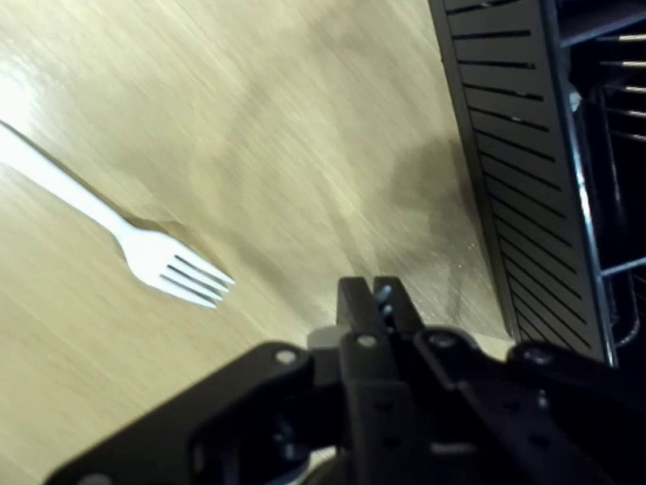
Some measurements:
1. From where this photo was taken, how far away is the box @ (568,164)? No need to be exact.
19 centimetres
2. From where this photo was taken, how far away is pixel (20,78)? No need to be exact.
24 centimetres
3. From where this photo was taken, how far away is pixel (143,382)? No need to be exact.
30 centimetres
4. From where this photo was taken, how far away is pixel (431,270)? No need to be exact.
30 centimetres
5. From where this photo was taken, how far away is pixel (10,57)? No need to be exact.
24 centimetres
